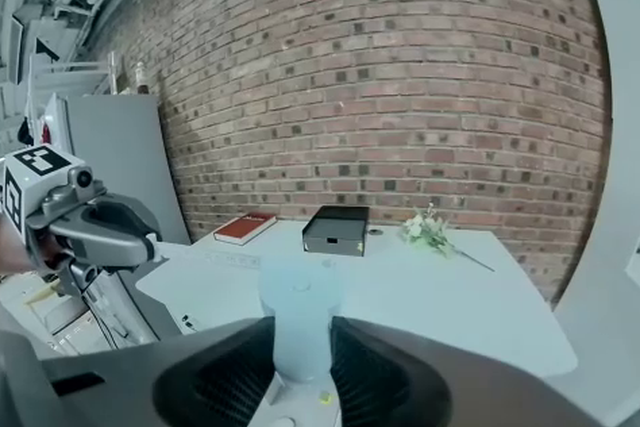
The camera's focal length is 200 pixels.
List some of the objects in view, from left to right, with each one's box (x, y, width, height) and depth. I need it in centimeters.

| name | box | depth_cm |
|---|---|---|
| red book | [213, 212, 64, 33] | 83.9 |
| black box | [302, 205, 67, 52] | 68.3 |

